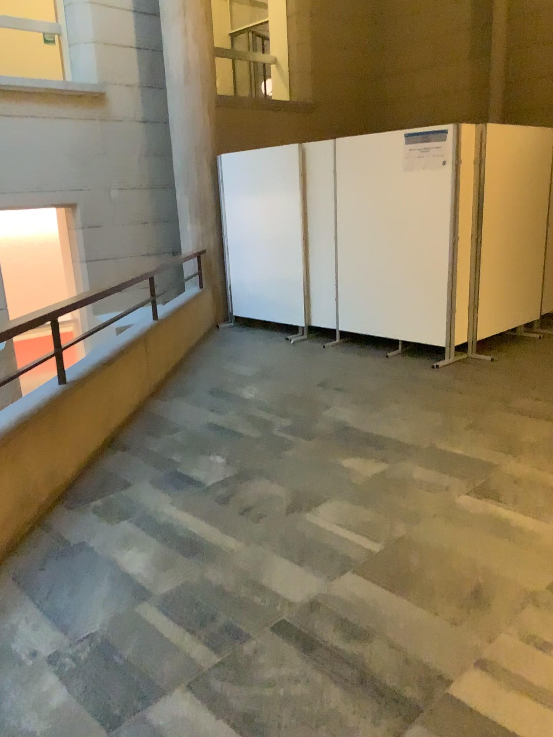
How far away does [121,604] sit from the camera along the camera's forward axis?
2.30 m

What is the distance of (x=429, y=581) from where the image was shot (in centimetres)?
234

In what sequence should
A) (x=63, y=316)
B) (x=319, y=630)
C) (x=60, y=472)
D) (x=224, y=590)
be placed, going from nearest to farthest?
(x=319, y=630)
(x=224, y=590)
(x=60, y=472)
(x=63, y=316)

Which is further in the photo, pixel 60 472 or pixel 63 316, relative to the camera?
pixel 63 316

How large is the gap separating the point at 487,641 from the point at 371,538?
722mm

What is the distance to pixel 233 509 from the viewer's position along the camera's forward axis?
2979 mm

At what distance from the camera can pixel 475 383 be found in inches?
185

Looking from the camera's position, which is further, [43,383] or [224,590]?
[43,383]

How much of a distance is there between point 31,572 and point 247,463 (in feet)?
4.32

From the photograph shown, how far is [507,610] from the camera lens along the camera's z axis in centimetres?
215

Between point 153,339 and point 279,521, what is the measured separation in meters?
2.51

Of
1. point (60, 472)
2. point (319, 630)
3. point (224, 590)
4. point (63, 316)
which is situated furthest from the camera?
point (63, 316)

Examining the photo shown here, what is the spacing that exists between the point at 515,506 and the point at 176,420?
2268 millimetres

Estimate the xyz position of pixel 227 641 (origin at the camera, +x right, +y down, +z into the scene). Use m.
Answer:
(-0.16, 0.96, 2.07)

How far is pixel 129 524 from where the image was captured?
288cm

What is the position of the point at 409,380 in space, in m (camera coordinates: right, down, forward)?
(1.05, 0.15, 4.82)

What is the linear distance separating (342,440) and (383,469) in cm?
46

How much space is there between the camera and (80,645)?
6.87 feet

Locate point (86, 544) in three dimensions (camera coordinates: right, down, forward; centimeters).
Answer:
(-84, 82, 271)

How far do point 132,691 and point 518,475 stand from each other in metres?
2.17

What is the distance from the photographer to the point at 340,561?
2.51m

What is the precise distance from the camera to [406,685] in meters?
1.85

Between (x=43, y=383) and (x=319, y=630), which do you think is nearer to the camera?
(x=319, y=630)
